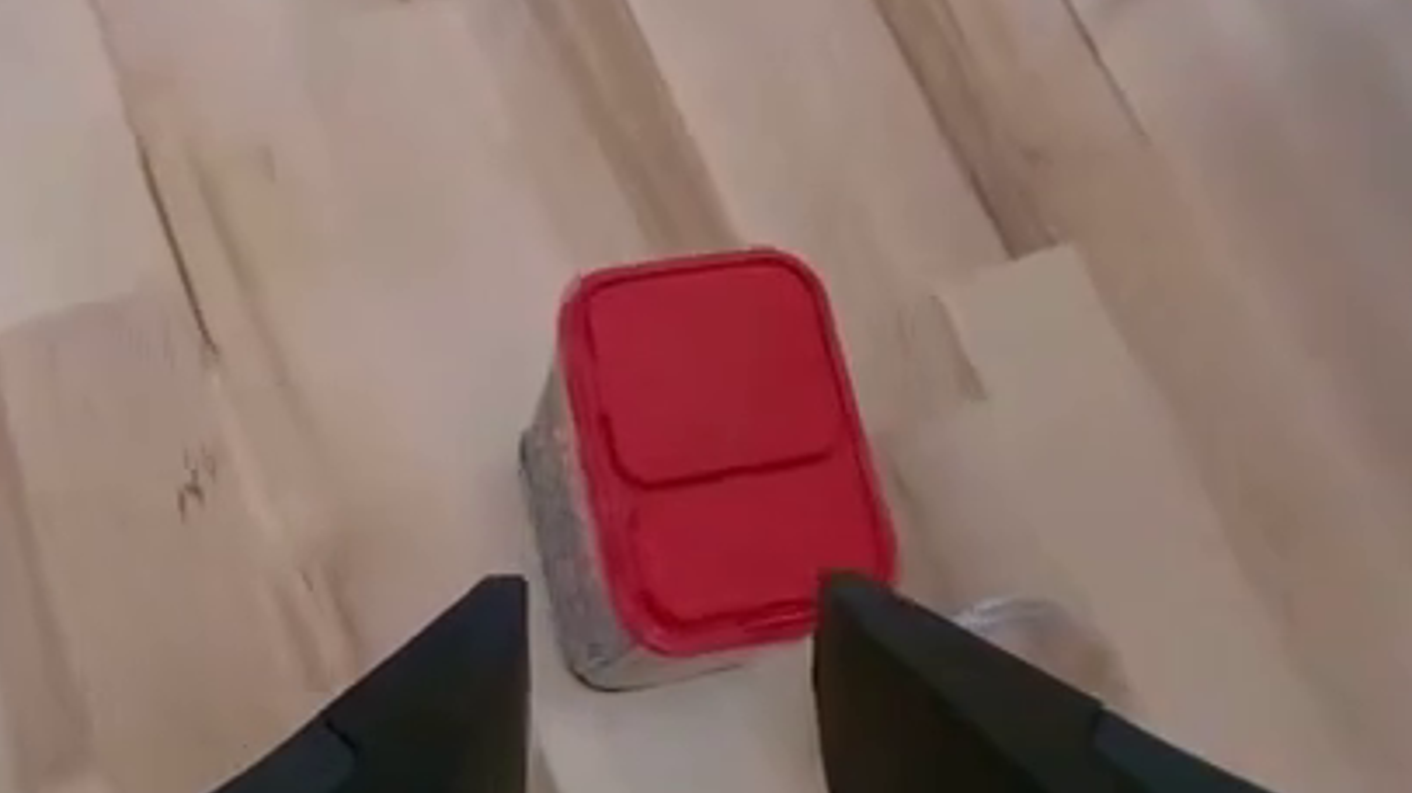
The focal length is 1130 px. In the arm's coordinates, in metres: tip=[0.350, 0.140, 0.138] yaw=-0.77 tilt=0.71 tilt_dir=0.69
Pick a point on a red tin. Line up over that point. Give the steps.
Red tin: at (711, 457)
Spot straight below the gripper: (558, 744)
Gap right in the image ≈ 0.018 m
Gap up in the image ≈ 0.038 m
Image right, in the arm's axes = (cos(yaw), sin(yaw)) = (cos(-0.77), sin(-0.77)) = (0.718, -0.696)
Image up, in the arm's axes = (-sin(yaw), cos(yaw)) = (0.696, 0.718)
Move = gap right × image right + gap up × image up = 0.018 × (0.718, -0.696) + 0.038 × (0.696, 0.718) = (0.039, 0.015) m
Goal = tip + move = (0.350, 0.140) + (0.039, 0.015) = (0.389, 0.155) m
Distance to move = √(0.039² + 0.015²) = 0.042 m
Lined up to begin with (within 0.02 m)? 0.042 ≥ 0.02, so no
